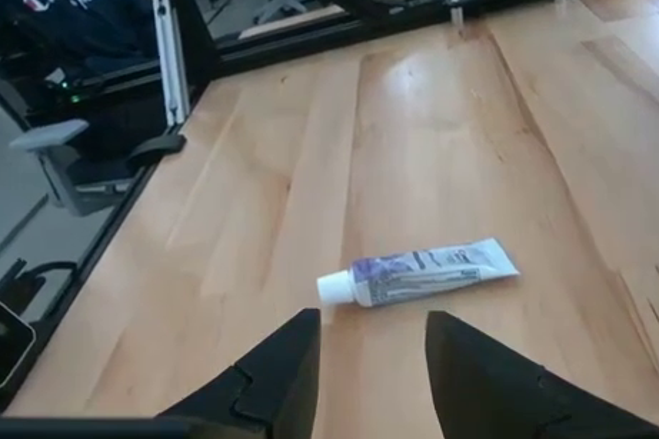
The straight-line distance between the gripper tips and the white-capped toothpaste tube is 5.3 inches.
